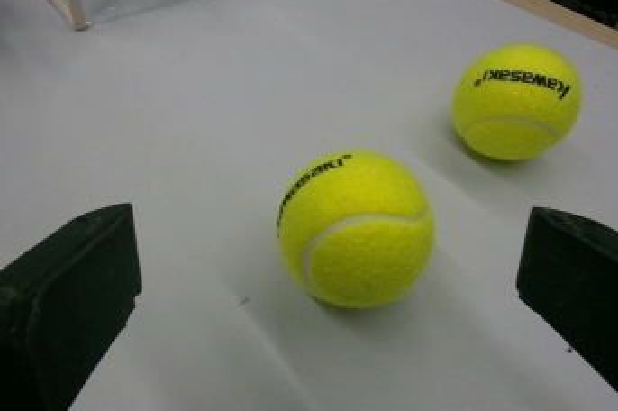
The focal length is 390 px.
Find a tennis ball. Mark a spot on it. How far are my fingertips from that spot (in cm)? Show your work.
Where the fingertips would meet: at (325, 217), depth ≈ 11.2 cm
Tennis ball: at (355, 224), depth ≈ 13.9 cm
Ahead = object depth - fingertip depth = 13.9 - 11.2 = 2.7 cm
Right of the fingertips ≈ 1.3 cm
Down from the fingertips ≈ 0.4 cm
Distance = √(ahead² + right² + down²) = √(2.7² + 1.3² + 0.4²) = 3.0 cm
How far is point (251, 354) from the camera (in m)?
0.168
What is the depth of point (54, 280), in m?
0.059
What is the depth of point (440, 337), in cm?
17.7
